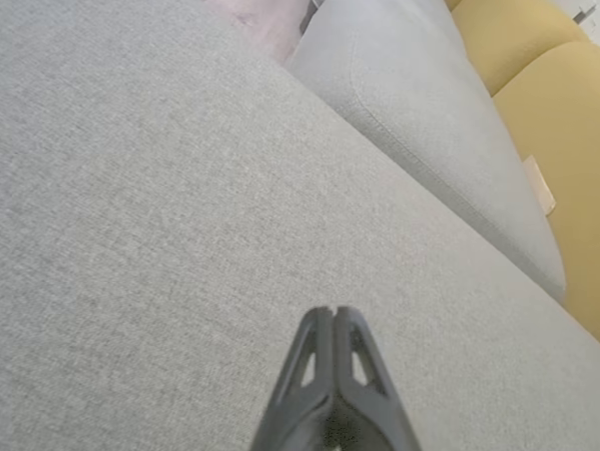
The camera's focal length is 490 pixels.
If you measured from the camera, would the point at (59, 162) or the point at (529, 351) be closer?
The point at (59, 162)
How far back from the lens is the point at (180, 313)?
~19.5 centimeters
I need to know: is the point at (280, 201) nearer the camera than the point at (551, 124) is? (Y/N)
Y
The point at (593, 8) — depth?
~213.9 centimeters
